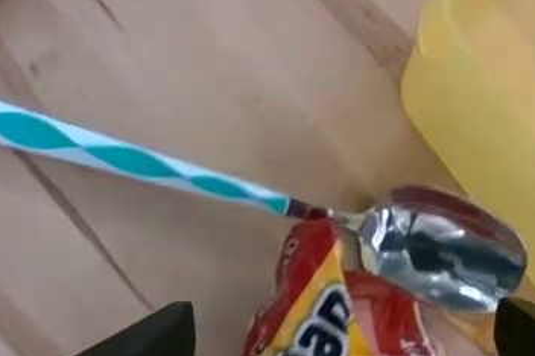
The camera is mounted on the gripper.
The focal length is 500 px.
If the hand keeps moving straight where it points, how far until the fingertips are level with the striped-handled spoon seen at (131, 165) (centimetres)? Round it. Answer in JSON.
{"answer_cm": 6}

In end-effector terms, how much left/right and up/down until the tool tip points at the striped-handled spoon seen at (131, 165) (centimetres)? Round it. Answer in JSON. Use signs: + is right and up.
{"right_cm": -7, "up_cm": 2}

